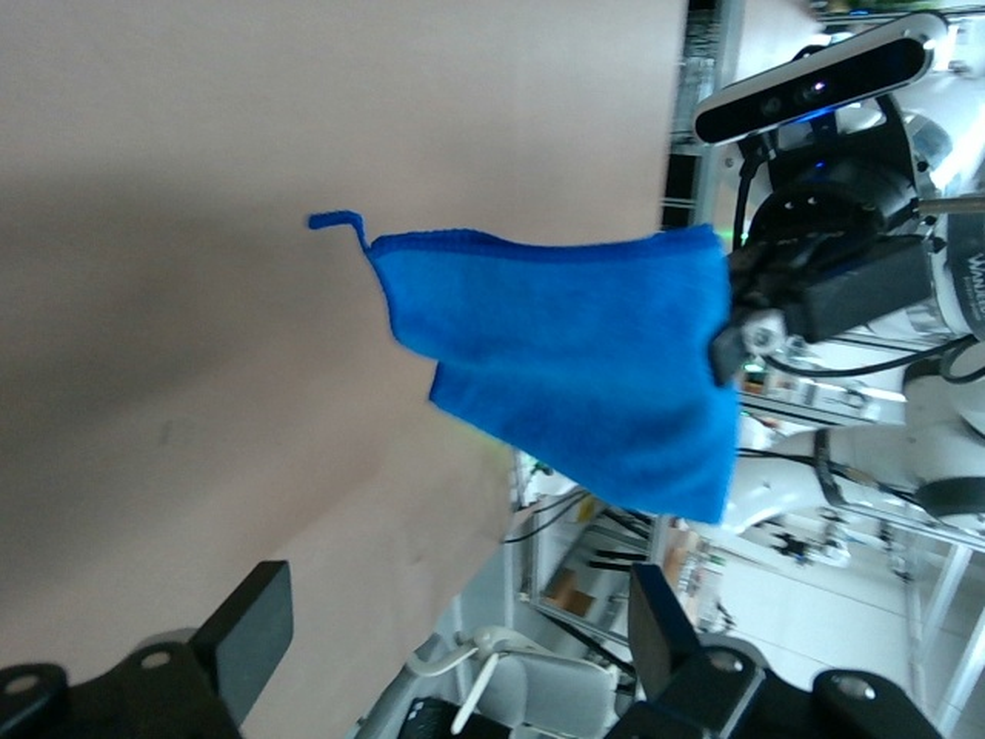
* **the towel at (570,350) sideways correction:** Right: 2 in
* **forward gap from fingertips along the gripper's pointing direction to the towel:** 5 in
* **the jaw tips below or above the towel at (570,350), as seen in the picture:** Below
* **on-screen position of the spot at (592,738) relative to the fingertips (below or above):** Below
